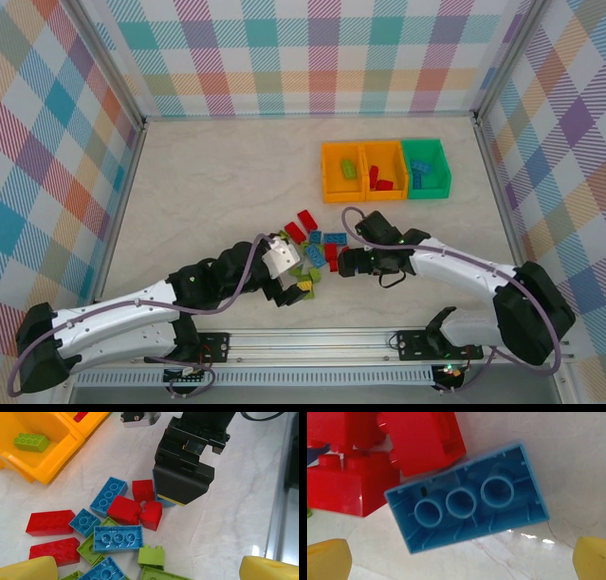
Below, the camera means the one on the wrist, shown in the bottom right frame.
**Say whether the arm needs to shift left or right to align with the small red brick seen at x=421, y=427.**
Left, that's it.

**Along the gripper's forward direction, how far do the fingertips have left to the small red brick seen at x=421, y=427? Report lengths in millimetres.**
16mm forward.

